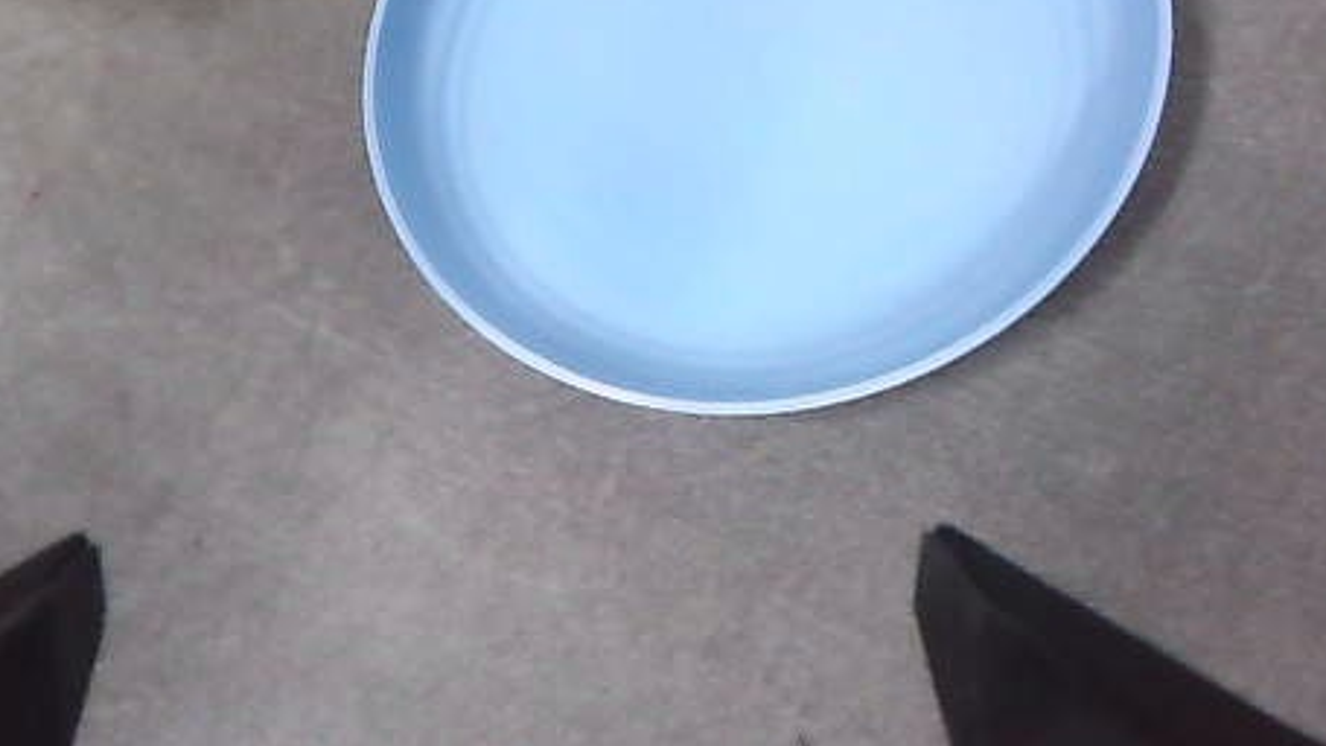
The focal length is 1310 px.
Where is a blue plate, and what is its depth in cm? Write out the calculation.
Location: (773, 36)
Opposite edges: (368, 62), (1167, 62)
Size in pixels = 1167 - 368 = 799 px
Actual size: about 19.8 cm
Distance from the camera = focal length * actual size / size in pixels = 1310 * 19.8 / 799 = 32.5 cm
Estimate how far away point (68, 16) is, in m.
0.423
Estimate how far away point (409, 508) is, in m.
0.336
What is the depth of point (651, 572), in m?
0.314
